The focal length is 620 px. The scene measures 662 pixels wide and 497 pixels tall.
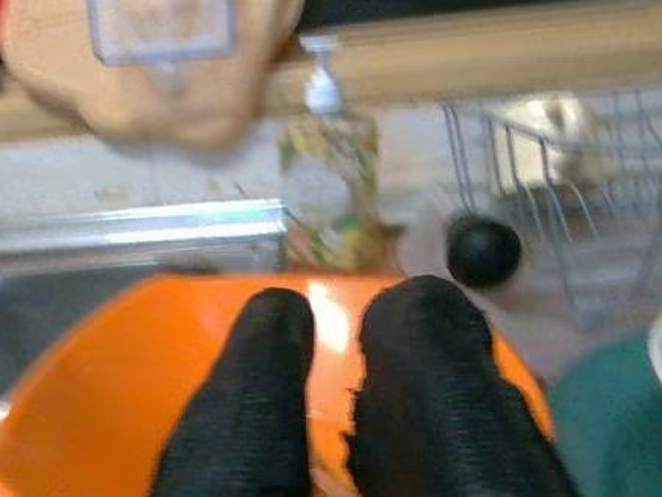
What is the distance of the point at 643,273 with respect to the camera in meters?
0.383

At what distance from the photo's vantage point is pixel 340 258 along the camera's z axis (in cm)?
49.9

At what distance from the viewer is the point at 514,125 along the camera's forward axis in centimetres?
49.6

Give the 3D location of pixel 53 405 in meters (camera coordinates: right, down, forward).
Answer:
(-0.107, 0.061, 0.229)

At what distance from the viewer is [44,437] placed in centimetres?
21.0

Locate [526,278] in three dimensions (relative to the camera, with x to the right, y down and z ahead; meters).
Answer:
(0.125, 0.019, 0.402)

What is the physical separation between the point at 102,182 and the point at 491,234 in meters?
0.425

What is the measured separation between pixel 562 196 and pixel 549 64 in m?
0.172

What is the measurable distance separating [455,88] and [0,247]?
0.487 meters

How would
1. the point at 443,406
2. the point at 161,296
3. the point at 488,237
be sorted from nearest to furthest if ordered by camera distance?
1. the point at 443,406
2. the point at 161,296
3. the point at 488,237

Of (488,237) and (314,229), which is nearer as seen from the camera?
(488,237)

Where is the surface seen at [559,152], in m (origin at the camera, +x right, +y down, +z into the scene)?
(0.170, -0.072, 0.467)

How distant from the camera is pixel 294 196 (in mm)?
502

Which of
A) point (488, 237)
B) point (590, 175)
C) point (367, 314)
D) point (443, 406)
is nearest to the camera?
point (443, 406)

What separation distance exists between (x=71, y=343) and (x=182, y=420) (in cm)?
21.6

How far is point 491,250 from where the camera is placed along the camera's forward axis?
1.249ft

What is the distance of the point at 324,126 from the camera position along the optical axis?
0.476m

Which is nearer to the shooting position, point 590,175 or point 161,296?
point 161,296

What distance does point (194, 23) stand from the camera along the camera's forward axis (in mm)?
538

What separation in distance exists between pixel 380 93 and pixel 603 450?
427 millimetres

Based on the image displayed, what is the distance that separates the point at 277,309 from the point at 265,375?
2.0 centimetres

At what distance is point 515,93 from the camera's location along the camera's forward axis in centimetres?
59.8
